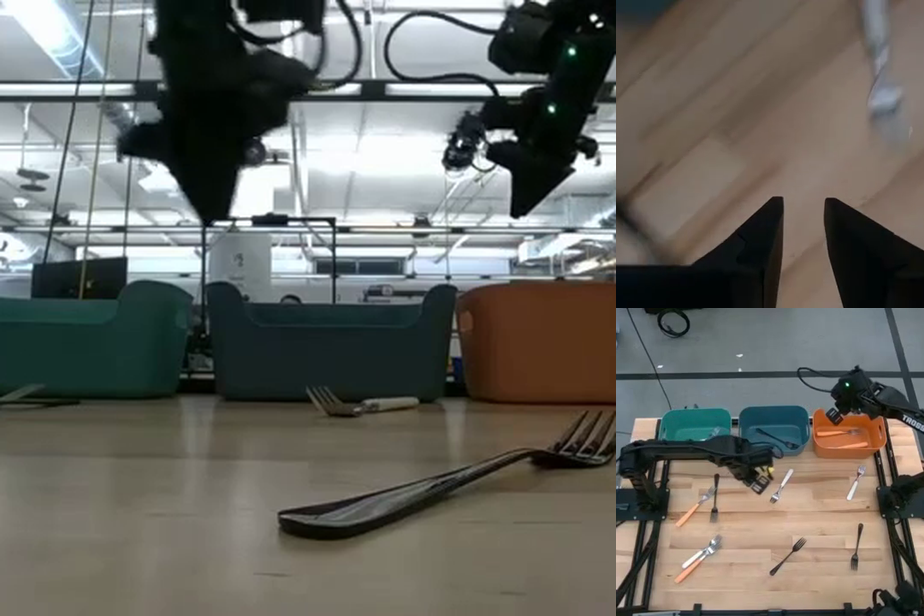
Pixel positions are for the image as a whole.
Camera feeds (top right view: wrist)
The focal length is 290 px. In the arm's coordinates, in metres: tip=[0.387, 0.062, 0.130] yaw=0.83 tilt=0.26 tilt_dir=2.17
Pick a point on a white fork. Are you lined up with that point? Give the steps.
White fork: at (879, 76)
Where the gripper would land: (784, 170)
Error right in the image ≈ 0.079 m
Error up in the image ≈ 0.079 m
Image right, in the arm's axes = (cos(yaw), sin(yaw)) = (cos(0.83), sin(0.83)) = (0.675, 0.738)
Image up, in the arm's axes = (-sin(yaw), cos(yaw)) = (-0.738, 0.675)
Move = error right × image right + error up × image up = 0.079 × (0.675, 0.738) + 0.079 × (-0.738, 0.675) = (-0.005, 0.112) m
Target = tip + move = (0.387, 0.062) + (-0.005, 0.112) = (0.382, 0.174) m
Distance to move = √((-0.005)² + 0.112²) = 0.112 m
Lined up (within 0.02 m)? 0.112 ≥ 0.02, so no
